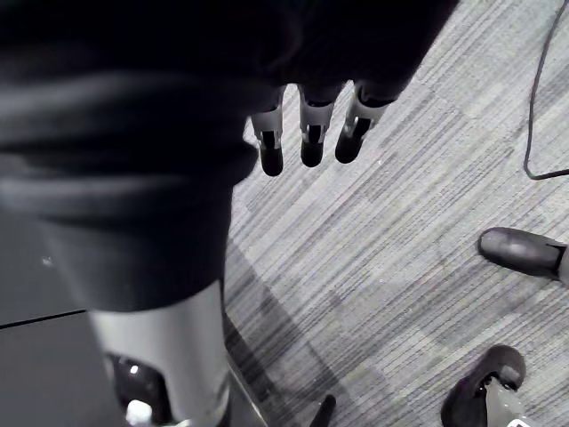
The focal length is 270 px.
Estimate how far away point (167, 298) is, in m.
0.069
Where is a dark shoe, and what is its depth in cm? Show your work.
Location: (520, 252)
Edge pixels: (515, 270), (525, 231)
Span in pixels = √((525 - 515)² + (270 - 231)²) = 40 px
Real span ≈ 7.4 cm
Distance = focal length · real span / span in pixels = 270 · 7.4 / 40 = 50.0 cm
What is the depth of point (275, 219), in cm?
73.0
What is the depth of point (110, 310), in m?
0.068
